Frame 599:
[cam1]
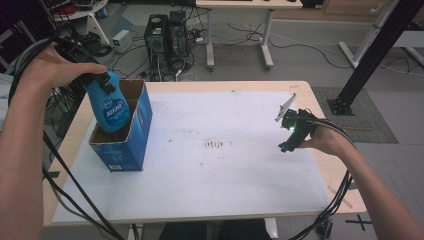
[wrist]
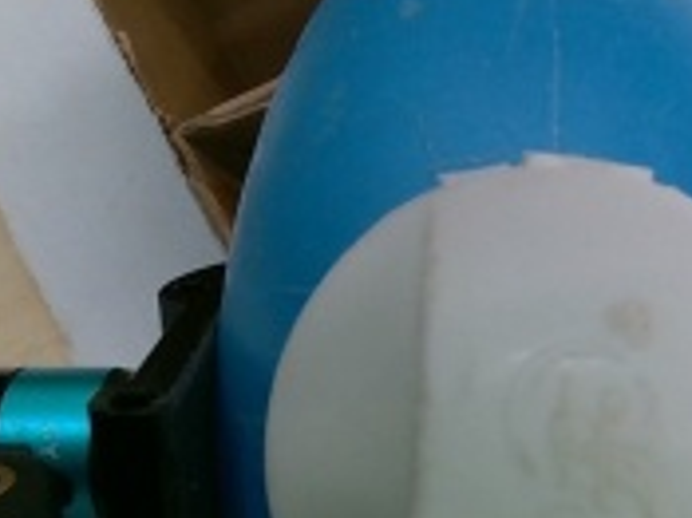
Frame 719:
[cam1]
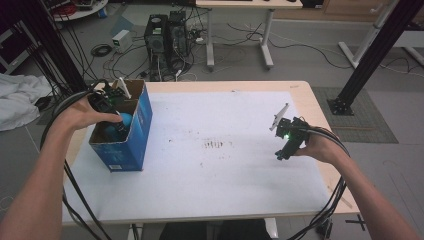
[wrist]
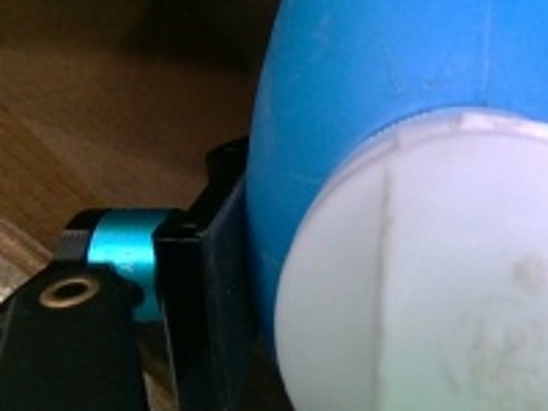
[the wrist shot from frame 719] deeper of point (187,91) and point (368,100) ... point (187,91)
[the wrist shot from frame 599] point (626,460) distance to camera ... 5.0 centimeters
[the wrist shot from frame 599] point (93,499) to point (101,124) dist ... 33.7 centimeters
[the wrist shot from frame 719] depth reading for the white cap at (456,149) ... 5.6 centimeters
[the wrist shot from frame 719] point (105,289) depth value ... 7.2 centimeters
